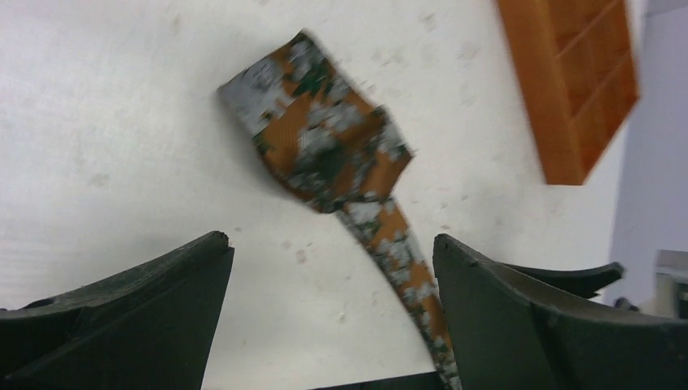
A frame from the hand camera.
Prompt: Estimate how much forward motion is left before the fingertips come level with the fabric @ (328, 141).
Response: For the fingertips to be even with the fabric, the arm must advance 0.078 metres.

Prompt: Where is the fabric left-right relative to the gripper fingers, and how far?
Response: The lateral move that lines the hand up with the fabric is 0.004 metres to the left.

